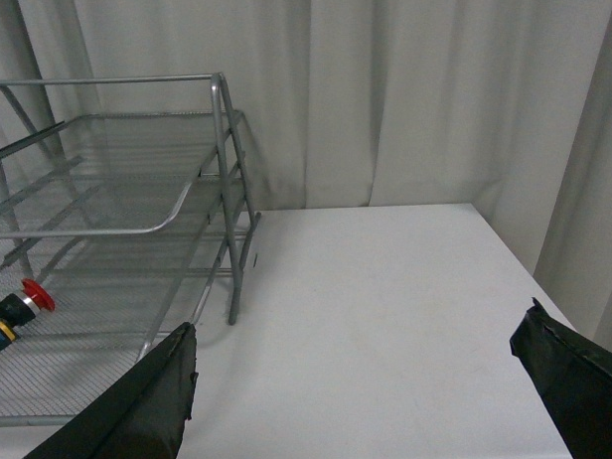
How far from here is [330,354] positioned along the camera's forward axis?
437mm

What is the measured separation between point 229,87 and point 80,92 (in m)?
0.245

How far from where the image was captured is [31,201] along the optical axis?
491 millimetres

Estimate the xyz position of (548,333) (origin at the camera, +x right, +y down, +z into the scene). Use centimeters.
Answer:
(5.4, 2.3, 8.7)

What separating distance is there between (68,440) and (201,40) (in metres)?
0.624

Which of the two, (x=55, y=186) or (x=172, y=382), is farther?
(x=55, y=186)

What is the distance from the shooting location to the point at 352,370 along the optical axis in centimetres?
41.6

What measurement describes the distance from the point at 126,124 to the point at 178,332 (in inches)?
26.30

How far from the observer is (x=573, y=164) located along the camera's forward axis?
0.684m

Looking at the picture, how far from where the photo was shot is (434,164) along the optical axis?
698 millimetres

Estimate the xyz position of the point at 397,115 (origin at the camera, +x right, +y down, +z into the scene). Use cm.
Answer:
(14.7, -18.2, 63.4)

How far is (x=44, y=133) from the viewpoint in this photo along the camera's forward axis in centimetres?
56.4

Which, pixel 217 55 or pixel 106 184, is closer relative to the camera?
pixel 106 184

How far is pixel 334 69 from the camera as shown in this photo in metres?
0.600

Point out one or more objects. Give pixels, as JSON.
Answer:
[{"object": "rack", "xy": [229, 191]}]

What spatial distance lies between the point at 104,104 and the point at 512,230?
724 millimetres

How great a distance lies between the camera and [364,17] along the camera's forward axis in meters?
0.572
